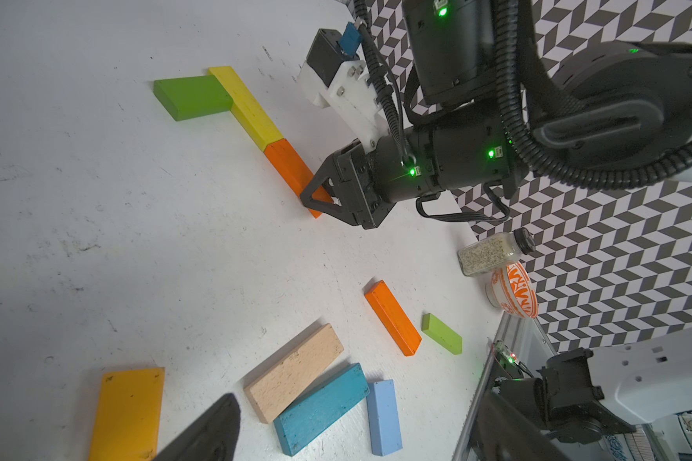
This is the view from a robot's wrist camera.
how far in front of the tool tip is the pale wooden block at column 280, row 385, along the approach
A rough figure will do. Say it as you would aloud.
Eight centimetres.
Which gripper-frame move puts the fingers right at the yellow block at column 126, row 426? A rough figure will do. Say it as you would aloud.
Thirteen centimetres to the left; six centimetres down; three centimetres forward.
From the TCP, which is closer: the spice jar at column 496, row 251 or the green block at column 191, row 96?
The green block.
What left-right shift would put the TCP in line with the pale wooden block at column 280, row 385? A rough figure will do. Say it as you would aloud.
Five centimetres to the left.
